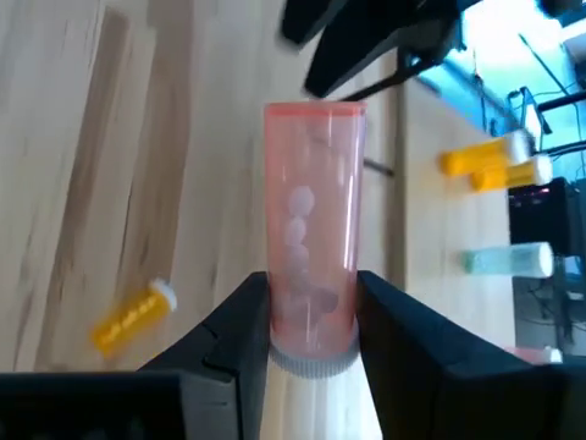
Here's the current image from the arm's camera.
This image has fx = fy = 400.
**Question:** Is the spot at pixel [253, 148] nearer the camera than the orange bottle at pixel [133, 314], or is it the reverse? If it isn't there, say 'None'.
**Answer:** orange bottle at pixel [133, 314]

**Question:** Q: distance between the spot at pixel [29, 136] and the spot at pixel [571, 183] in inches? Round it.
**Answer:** 121

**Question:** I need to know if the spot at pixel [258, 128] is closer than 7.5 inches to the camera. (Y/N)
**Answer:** N.

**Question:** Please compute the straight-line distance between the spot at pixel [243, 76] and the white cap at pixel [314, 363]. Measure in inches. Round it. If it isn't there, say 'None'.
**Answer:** 14

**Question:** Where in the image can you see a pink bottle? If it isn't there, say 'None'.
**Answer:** [314, 183]

